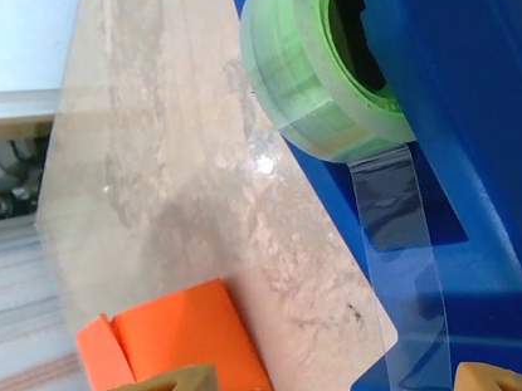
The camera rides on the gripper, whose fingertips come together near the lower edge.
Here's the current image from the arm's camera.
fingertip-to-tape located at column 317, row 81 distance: 5.7 cm
